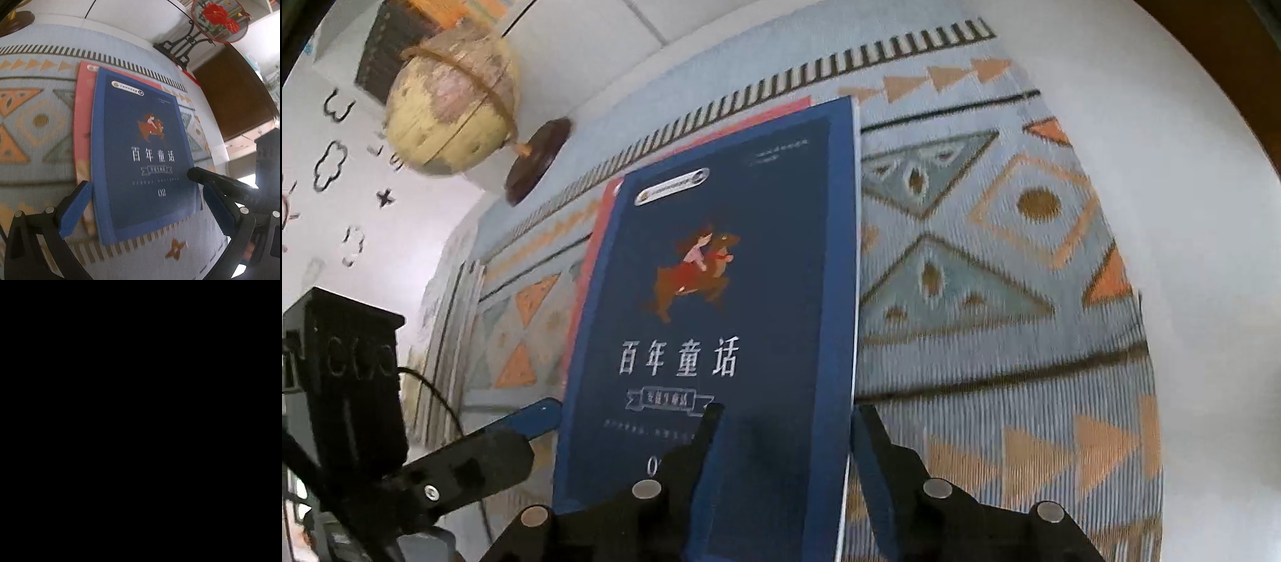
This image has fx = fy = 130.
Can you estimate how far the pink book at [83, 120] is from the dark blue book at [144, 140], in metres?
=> Around 0.079 m, point to point.
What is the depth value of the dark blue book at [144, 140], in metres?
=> The depth is 0.170 m.
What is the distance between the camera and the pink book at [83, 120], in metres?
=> The camera is 0.136 m from the pink book at [83, 120].
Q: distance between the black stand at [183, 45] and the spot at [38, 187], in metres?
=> Around 0.515 m.
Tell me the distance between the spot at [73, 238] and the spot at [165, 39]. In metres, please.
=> About 0.557 m.
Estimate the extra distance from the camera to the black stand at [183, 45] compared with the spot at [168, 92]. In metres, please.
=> The black stand at [183, 45] sits 0.077 m further back.
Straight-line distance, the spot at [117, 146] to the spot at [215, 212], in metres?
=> approx 0.114 m
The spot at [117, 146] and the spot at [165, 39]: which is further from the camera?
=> I think the spot at [165, 39].
